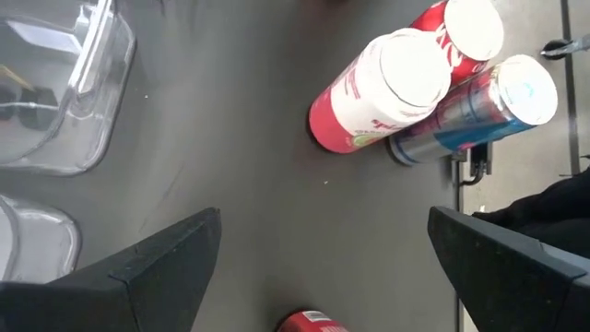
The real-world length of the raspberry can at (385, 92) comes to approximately 12.3 cm.
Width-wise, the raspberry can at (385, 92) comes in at 5.9 cm.
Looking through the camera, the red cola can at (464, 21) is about 20.9 cm away.
